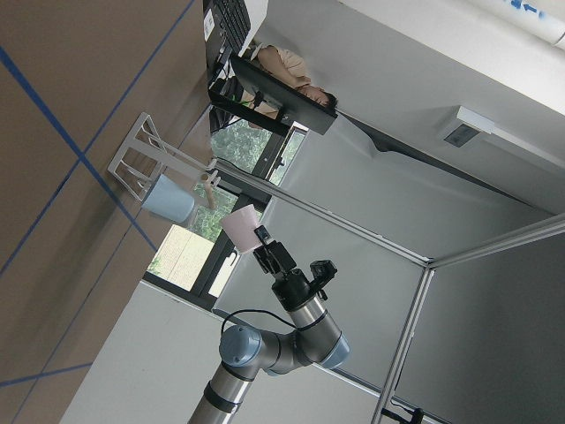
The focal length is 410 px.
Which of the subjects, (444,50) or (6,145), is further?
(444,50)

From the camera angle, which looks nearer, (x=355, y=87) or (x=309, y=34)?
(x=309, y=34)

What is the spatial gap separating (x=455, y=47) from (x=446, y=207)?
4.040 feet

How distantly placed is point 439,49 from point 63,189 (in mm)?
2152

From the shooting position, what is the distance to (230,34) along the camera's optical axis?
1338mm

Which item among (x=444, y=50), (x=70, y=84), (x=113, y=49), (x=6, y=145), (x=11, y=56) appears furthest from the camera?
(x=444, y=50)

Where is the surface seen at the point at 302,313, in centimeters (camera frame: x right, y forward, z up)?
(3.9, 81.6, -19.6)

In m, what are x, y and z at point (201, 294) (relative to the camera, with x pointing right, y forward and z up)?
(-0.545, 2.758, -0.538)

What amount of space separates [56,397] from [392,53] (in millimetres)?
2285

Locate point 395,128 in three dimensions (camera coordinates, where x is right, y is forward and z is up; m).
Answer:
(0.831, 3.022, 0.632)

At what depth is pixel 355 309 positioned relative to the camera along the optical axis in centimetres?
274.1

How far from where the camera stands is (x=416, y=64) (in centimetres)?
237.3

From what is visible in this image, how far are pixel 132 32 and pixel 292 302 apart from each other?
549mm

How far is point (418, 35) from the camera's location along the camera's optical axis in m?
2.224

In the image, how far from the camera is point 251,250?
82.9cm

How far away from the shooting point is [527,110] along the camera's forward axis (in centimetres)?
232.7

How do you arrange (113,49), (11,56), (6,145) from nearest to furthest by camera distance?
(11,56), (6,145), (113,49)

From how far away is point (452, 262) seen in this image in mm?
1346

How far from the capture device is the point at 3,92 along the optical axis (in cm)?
43.5

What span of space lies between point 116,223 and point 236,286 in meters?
1.824

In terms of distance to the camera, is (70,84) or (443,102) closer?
(70,84)

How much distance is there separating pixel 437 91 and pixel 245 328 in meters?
2.223

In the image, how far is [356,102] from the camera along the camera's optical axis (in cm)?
293.9
